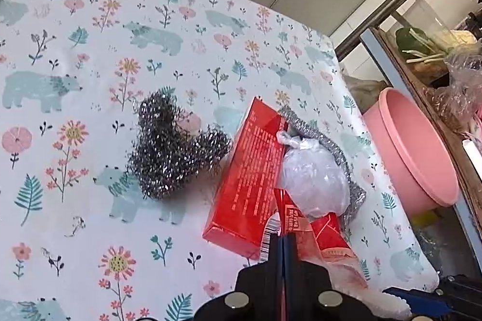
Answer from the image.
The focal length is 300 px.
Determine whether the red box is narrower than 80 mm.
Yes

Along the viewing direction, how far away is the red box?
Depth: 193 mm.

